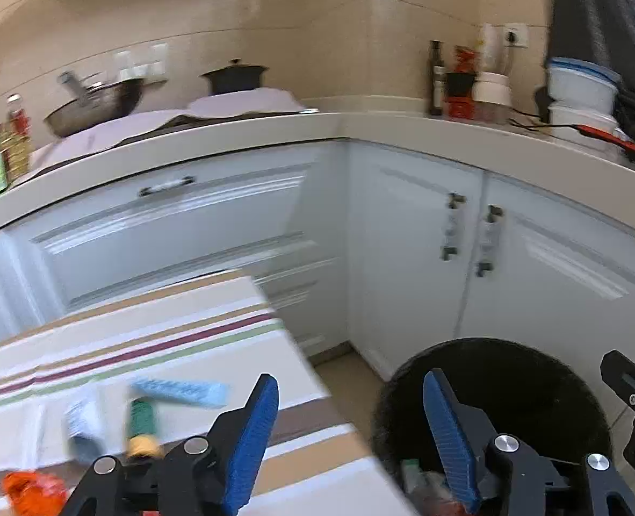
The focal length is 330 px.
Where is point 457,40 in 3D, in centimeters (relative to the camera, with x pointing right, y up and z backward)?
(41.5, 71.1, -81.2)

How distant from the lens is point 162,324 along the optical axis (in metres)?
0.327

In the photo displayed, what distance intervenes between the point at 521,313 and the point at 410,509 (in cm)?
38.7

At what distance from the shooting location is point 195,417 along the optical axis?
0.216 meters

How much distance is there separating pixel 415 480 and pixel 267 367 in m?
0.279

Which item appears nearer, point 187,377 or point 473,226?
point 187,377

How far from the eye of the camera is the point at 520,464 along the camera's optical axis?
55mm

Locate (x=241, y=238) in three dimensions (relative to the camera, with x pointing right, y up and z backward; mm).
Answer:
(-174, 47, -742)

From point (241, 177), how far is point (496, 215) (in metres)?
0.506

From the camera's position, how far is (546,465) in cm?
5.4

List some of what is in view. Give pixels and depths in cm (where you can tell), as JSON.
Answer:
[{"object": "yellow cap", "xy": [145, 448], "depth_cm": 17.0}, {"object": "pale blurred packet", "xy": [85, 422], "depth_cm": 19.9}, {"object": "light blue strip", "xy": [182, 392], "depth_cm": 22.8}, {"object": "orange wrapper", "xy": [31, 494]}]

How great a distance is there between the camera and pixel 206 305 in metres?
0.356

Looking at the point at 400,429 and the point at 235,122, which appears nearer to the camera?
the point at 400,429

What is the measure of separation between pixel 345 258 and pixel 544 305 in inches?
22.57

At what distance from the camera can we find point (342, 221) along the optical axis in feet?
2.777

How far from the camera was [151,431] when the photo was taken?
18.6cm

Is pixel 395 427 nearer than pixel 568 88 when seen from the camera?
Yes

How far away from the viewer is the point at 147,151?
21.91 inches
